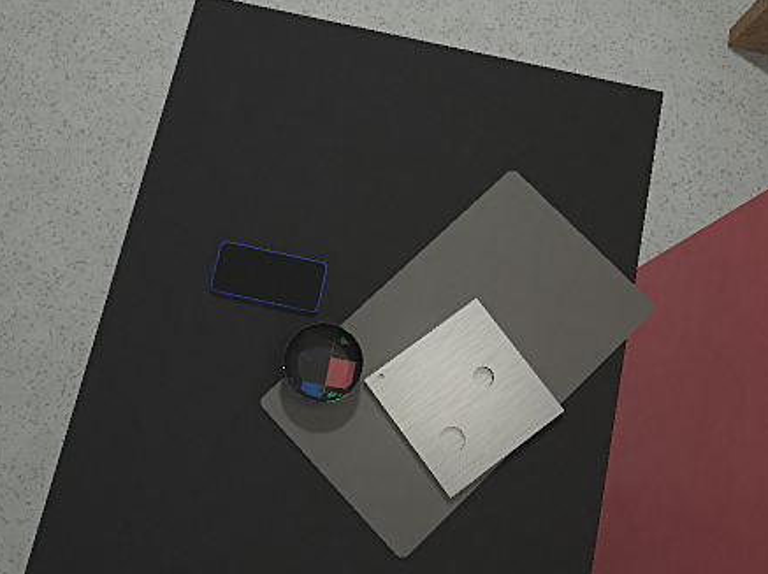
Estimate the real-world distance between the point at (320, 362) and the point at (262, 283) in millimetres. 137
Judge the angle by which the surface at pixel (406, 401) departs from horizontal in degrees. 0
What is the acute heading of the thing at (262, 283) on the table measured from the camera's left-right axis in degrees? 12
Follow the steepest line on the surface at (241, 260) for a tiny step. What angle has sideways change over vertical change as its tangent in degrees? 90
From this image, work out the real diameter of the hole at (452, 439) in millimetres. 34
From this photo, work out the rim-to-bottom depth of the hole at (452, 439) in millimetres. 5
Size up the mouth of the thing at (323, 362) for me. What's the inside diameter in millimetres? 104
